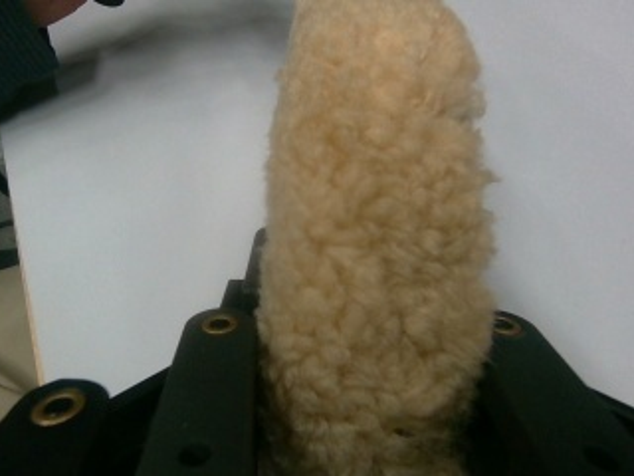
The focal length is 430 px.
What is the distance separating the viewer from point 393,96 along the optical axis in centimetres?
7.0

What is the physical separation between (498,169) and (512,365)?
0.173 metres

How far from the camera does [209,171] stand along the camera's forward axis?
23.0 cm

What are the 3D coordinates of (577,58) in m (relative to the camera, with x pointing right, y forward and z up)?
(0.156, 0.266, 0.108)

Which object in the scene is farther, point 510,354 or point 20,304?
point 20,304

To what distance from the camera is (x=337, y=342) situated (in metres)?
0.067

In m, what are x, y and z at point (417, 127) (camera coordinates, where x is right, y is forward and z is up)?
(0.016, 0.069, 0.017)

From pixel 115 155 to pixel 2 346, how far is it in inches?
5.72

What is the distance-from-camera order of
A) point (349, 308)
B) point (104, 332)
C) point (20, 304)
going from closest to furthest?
1. point (349, 308)
2. point (104, 332)
3. point (20, 304)

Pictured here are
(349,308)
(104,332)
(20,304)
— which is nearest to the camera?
(349,308)

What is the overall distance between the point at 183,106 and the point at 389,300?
23.2 cm

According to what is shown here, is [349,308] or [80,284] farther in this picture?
[80,284]

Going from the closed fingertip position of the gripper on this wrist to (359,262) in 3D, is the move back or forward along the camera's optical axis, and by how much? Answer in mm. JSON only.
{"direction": "back", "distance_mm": 45}

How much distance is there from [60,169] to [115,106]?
0.055 metres

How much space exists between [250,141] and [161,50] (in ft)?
0.375

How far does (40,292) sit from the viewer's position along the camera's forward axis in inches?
7.67

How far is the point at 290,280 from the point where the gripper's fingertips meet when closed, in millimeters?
42

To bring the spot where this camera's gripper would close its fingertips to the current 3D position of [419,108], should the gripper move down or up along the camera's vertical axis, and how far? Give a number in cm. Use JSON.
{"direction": "up", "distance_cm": 2.7}

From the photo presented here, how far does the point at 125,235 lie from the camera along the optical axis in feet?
0.690

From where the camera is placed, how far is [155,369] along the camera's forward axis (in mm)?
174

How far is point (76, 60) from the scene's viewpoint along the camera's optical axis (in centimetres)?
29.0

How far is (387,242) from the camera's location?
6.8 centimetres

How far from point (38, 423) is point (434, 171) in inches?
2.70

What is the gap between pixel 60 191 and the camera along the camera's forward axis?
22.7 centimetres

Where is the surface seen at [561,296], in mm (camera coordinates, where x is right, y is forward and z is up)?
(102, 186, -25)

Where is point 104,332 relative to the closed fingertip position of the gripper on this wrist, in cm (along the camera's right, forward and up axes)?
(-9.6, 7.1, -3.5)

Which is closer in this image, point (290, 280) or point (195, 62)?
point (290, 280)
